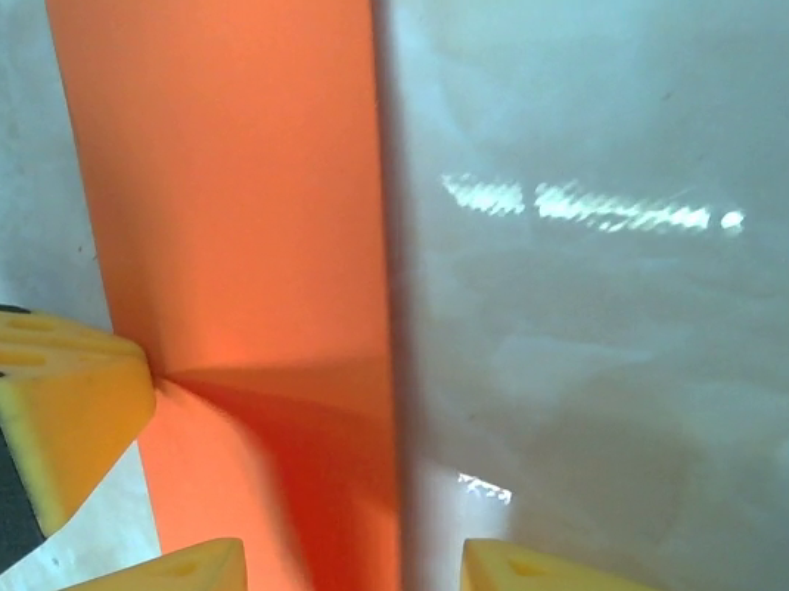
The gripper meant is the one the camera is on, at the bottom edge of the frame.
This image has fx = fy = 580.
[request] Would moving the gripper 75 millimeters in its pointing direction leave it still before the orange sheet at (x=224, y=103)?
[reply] No.
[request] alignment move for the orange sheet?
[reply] 25 millimeters to the left and 66 millimeters up, then it's aligned.
